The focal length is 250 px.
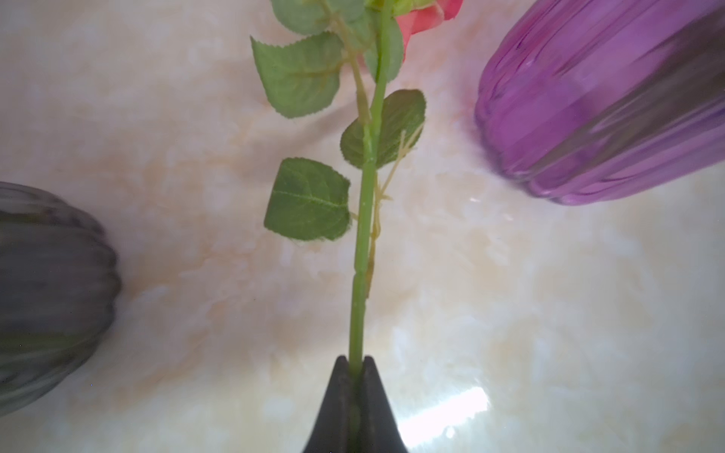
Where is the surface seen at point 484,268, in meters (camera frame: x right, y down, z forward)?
(0.082, 0.025, 0.158)

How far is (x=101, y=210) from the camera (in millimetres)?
155

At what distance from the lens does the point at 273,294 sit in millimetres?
152

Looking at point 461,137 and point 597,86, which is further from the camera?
point 461,137

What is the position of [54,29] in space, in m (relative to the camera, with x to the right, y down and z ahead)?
(-0.200, -0.124, 0.170)

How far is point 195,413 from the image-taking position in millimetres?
142

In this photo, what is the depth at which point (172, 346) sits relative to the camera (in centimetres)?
14.6

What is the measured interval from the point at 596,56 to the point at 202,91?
0.667ft

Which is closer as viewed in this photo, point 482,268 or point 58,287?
point 58,287

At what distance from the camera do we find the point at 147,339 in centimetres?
14.6

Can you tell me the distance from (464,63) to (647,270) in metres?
0.173

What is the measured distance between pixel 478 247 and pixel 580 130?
7.5 cm

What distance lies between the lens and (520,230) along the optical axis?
6.38 inches

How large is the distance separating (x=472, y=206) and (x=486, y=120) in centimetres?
4.8

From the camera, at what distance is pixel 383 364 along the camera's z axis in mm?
149

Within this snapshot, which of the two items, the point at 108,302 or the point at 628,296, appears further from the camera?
the point at 628,296

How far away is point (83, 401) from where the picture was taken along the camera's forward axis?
0.461 ft

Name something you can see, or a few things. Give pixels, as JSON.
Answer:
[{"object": "leaves", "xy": [308, 200]}]
